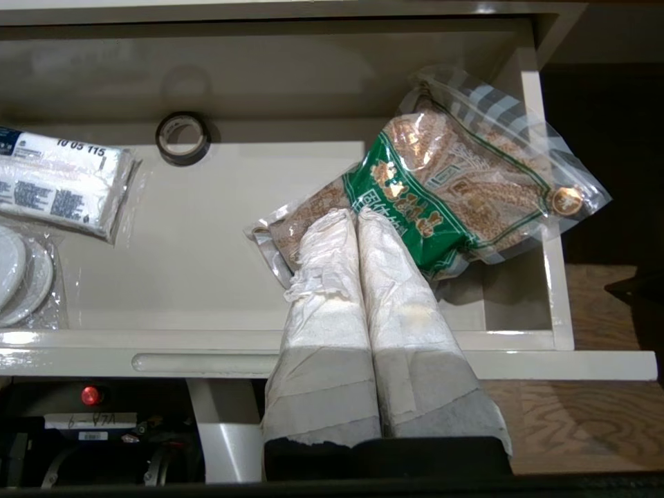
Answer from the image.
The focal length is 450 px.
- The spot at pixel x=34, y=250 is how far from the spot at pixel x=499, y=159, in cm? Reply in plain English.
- It's about 48.3 cm.
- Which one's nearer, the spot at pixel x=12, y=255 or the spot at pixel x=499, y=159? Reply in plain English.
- The spot at pixel x=499, y=159, I think.
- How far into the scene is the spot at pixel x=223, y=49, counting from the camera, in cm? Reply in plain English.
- Estimated at 40.5 cm.
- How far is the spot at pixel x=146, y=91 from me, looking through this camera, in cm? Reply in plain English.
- Roughly 47.6 cm.
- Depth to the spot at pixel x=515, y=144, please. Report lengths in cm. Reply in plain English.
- Close to 37.3 cm.
